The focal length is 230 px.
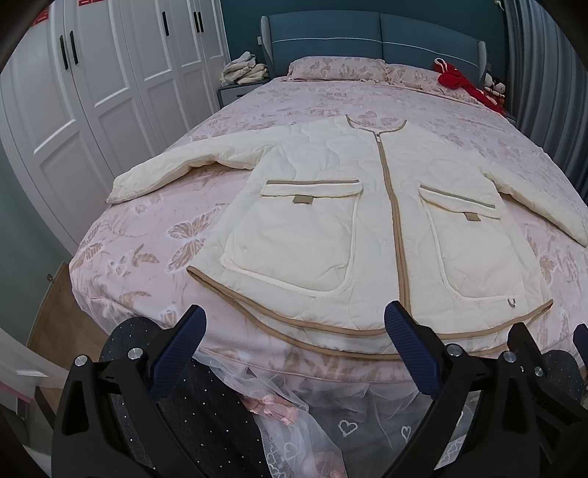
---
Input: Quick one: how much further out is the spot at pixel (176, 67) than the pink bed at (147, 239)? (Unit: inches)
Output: 29.4
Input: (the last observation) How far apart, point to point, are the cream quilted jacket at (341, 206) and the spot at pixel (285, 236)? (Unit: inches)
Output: 3.8
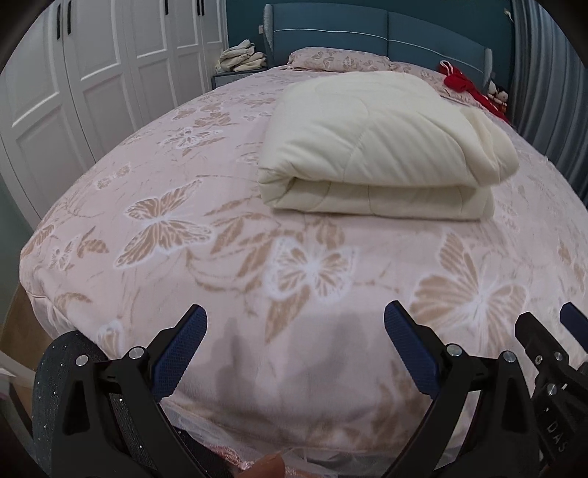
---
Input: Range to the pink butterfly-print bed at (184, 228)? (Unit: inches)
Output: 7.7
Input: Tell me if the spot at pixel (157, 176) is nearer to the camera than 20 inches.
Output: Yes.
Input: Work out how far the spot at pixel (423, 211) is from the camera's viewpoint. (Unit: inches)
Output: 7.6
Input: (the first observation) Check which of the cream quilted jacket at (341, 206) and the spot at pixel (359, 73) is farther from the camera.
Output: spot at pixel (359, 73)
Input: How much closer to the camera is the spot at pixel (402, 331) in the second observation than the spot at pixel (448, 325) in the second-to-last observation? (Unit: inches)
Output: 3.6
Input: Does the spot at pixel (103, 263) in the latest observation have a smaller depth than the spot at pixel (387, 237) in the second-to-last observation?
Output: Yes.
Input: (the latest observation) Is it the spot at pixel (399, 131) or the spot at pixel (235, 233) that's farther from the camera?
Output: spot at pixel (235, 233)
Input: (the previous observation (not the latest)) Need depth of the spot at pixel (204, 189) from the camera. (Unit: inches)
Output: 16.6
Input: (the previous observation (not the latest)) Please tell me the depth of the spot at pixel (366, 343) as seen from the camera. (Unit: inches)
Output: 7.6
